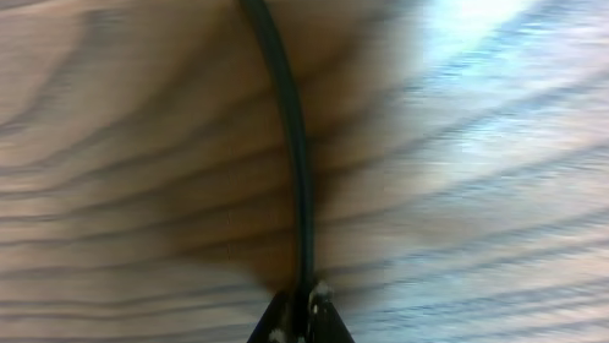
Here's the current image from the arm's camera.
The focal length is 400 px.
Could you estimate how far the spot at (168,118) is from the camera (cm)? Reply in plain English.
Approximately 9.0 cm.
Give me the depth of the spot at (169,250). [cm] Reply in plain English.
Maybe 9.9 cm.
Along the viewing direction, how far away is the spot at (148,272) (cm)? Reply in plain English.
The spot at (148,272) sits about 10.2 cm away.
